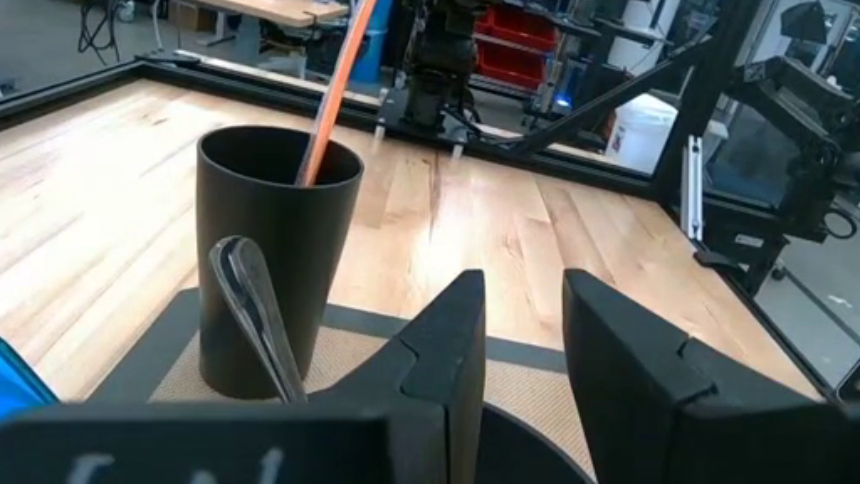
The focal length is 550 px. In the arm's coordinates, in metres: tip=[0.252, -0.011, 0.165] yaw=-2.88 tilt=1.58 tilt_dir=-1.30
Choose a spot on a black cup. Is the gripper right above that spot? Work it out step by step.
Black cup: at (293, 217)
Spot straight below the gripper: below the picture
Offset right in the picture ≈ -0.081 m
Offset up in the picture ≈ 0.130 m
Picture right, in the arm's axes = (cos(yaw), sin(yaw)) = (cos(-2.88), sin(-2.88)) = (-0.966, -0.259)
Picture up, in the arm's axes = (-sin(yaw), cos(yaw)) = (0.259, -0.966)
Move = offset right × picture right + offset up × picture up = -0.081 × (-0.966, -0.259) + 0.130 × (0.259, -0.966) = (0.112, -0.105) m
Goal = tip + move = (0.252, -0.011) + (0.112, -0.105) = (0.364, -0.116) m
Distance to move = √(0.112² + (-0.105)²) = 0.154 m
Lined up (within 0.02 m)? 0.154 ≥ 0.02, so no
